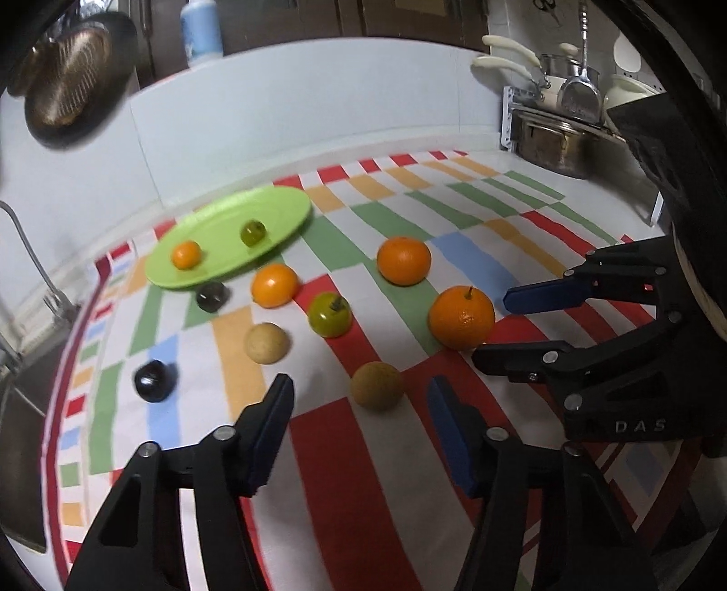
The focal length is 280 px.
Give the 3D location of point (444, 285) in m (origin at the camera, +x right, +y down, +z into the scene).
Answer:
(0.065, -0.018, 0.208)

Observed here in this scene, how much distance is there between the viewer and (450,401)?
0.093m

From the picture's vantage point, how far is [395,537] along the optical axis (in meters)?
0.095

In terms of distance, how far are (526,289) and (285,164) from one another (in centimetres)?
39.3

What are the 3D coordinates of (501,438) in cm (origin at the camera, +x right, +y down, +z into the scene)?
(4.1, 3.8, 6.8)

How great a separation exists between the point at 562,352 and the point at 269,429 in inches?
4.54

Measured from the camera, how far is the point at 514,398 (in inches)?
5.37

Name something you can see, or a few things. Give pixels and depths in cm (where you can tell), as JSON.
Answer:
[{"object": "pan", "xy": [68, 78]}, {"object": "green plate", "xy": [213, 227], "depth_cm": 32.9}, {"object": "brown fruit", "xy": [376, 384], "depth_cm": 13.4}]

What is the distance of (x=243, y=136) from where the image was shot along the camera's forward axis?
34.1cm

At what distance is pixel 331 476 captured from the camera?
4.73 inches

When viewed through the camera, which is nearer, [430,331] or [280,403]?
[280,403]

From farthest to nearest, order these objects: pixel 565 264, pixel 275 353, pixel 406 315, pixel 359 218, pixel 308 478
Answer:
pixel 359 218 → pixel 565 264 → pixel 406 315 → pixel 275 353 → pixel 308 478

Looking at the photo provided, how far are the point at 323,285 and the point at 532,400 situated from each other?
172mm

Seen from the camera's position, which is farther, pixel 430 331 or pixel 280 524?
pixel 430 331

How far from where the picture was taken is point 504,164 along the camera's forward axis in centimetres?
43.0

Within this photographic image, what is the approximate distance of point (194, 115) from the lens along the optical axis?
0.281 metres

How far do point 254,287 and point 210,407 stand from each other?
0.305ft

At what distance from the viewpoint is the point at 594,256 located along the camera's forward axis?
0.411ft
